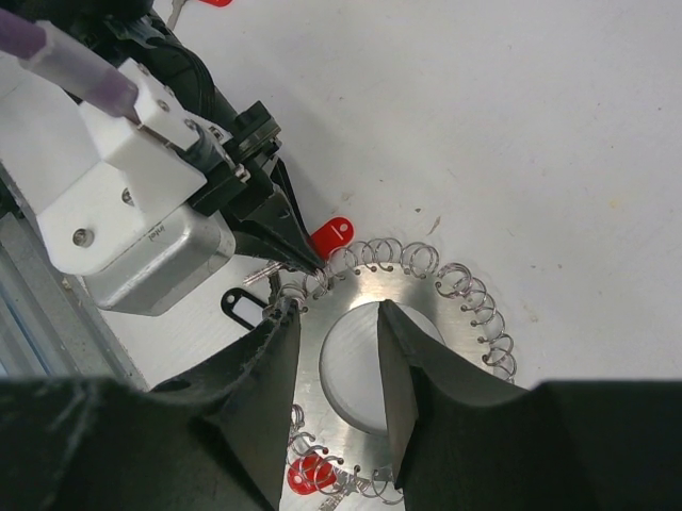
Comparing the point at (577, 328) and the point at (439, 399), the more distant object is the point at (577, 328).
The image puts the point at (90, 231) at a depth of 121 mm.
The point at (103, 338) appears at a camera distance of 319 mm.
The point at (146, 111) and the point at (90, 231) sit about 45 mm from each other.
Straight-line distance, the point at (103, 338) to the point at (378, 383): 215 mm.
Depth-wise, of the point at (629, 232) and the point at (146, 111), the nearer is the point at (146, 111).
